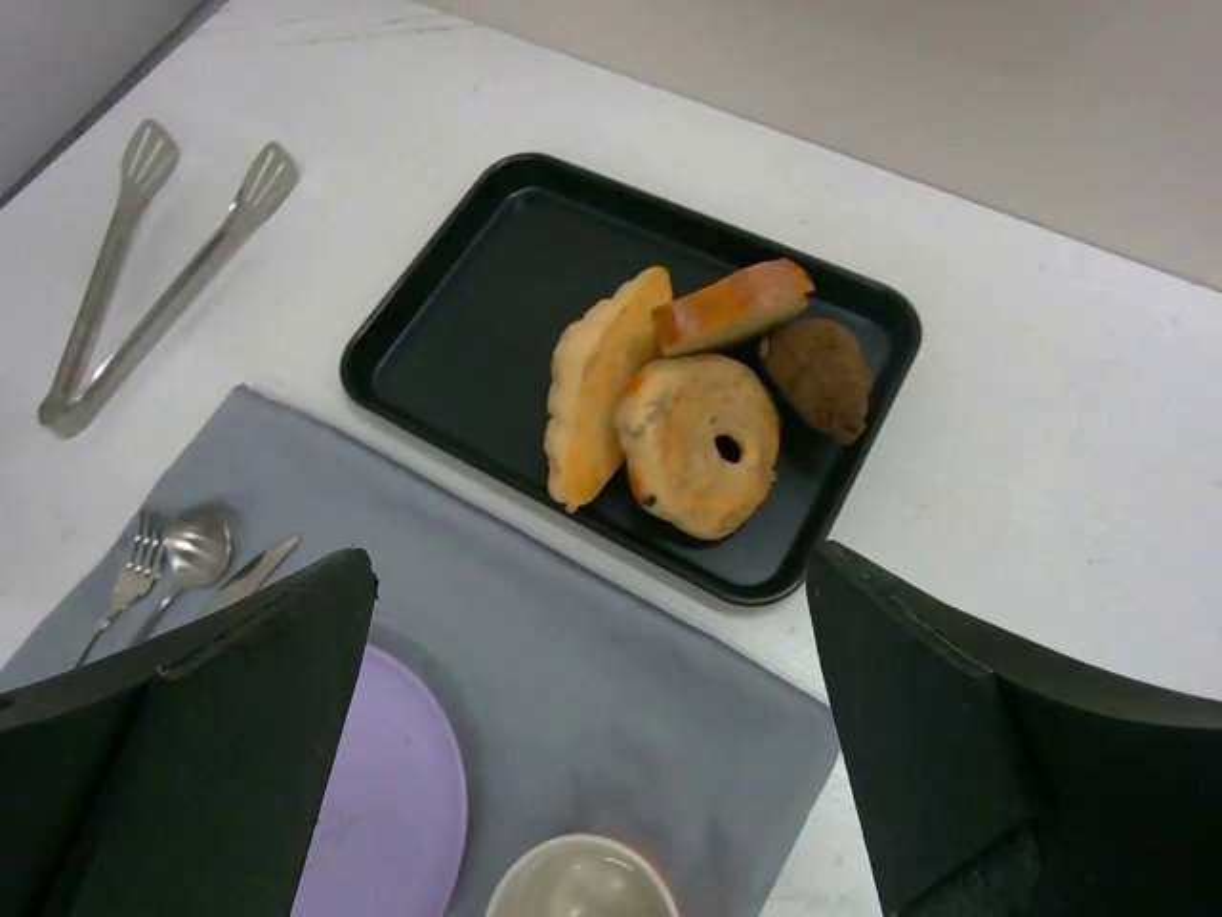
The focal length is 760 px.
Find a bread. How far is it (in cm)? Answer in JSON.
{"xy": [600, 352], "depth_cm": 44.5}
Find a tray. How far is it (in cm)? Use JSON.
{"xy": [447, 362], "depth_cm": 53.0}
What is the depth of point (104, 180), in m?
0.636
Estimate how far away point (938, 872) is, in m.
0.087
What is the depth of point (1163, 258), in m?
0.504
